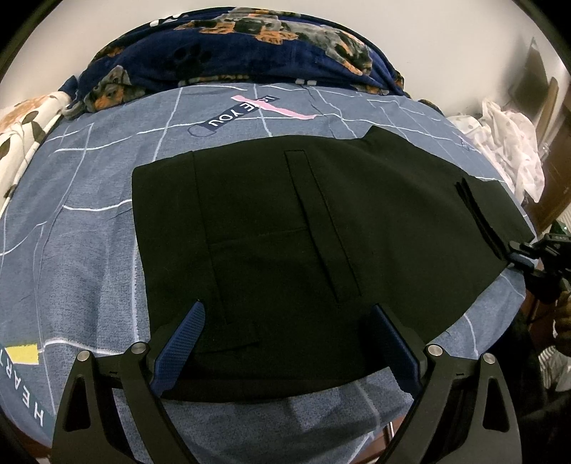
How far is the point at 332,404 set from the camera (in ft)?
0.323

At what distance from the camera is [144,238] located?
117 millimetres

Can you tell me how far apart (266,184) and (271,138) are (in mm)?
48

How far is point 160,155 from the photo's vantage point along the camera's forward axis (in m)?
0.186

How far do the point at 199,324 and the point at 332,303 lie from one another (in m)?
0.073

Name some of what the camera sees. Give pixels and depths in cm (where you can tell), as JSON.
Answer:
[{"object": "blue bed sheet", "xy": [89, 250]}, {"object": "dog-print blanket", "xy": [232, 46]}, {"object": "black pants", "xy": [285, 228], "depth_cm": 13.2}]

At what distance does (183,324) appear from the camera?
8.3cm

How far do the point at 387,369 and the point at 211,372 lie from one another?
0.106 metres

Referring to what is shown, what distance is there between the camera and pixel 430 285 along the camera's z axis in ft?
0.439

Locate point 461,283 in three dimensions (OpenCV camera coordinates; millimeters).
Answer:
(149, 36, 139)

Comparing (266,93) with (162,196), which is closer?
(162,196)

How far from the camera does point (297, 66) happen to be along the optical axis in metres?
0.310

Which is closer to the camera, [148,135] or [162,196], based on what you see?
[162,196]

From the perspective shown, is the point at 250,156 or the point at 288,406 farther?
the point at 250,156

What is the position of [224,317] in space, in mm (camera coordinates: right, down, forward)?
(-33, 41, 108)

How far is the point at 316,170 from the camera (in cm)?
15.2

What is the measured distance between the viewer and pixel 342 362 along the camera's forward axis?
0.104 metres

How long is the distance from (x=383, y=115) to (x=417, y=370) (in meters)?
0.422
